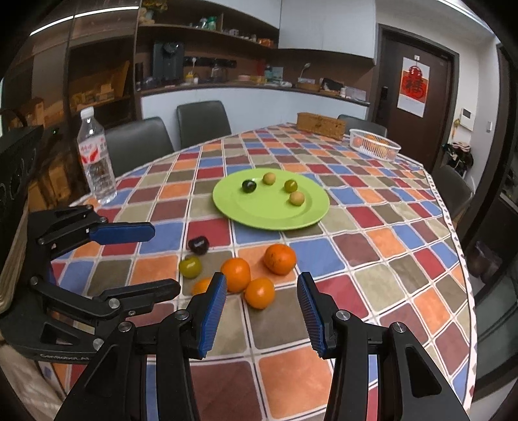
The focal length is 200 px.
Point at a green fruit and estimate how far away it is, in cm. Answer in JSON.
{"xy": [189, 266], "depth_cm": 22.3}
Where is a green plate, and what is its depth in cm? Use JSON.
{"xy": [267, 208], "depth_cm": 35.8}
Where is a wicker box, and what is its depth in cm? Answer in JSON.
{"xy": [320, 124], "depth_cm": 90.3}
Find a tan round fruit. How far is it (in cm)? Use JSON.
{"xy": [297, 198], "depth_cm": 35.8}
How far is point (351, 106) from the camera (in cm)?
155.4
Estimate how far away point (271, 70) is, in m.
1.945
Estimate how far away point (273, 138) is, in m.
0.789
